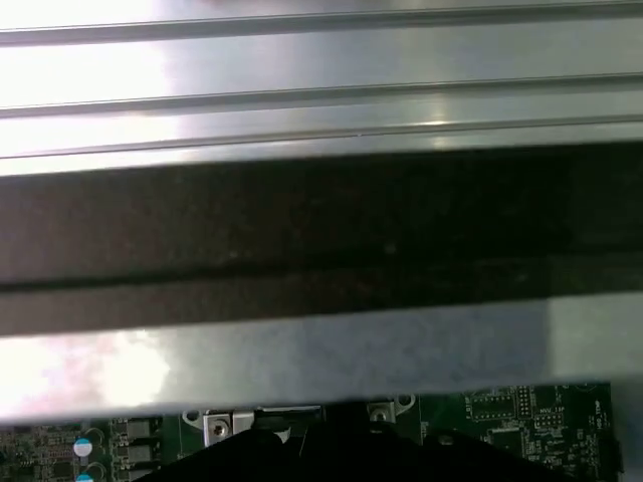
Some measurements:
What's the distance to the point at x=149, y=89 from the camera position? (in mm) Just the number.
206

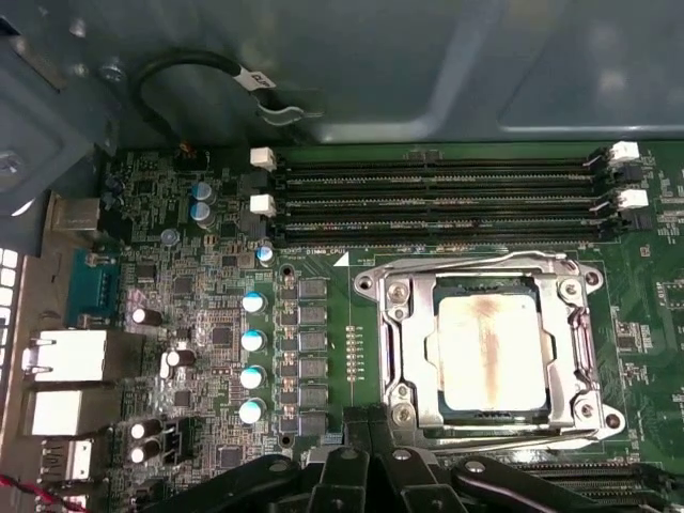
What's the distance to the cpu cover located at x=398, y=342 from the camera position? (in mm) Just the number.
165

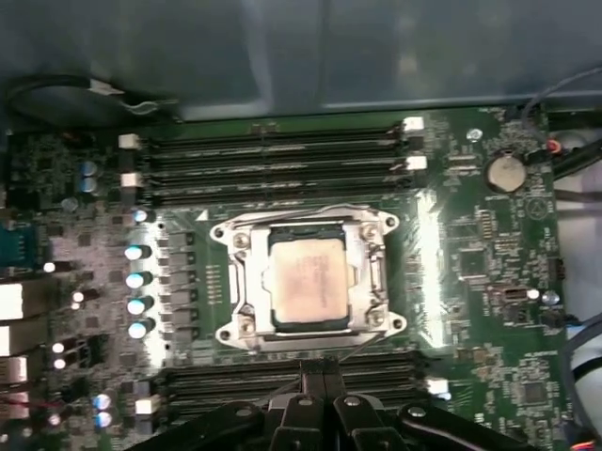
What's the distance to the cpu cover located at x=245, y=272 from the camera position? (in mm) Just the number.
200

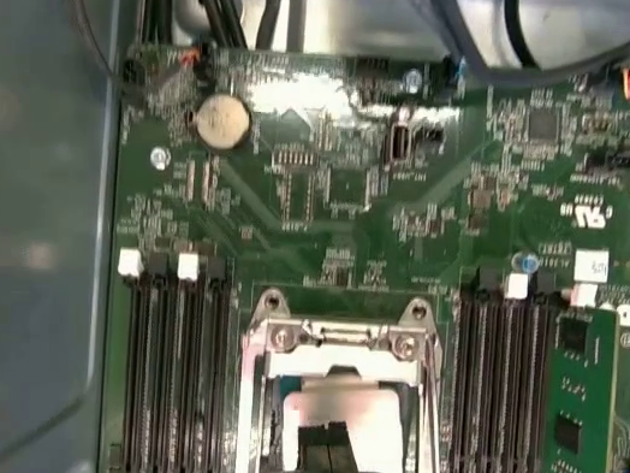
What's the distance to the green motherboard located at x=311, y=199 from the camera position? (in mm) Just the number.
183

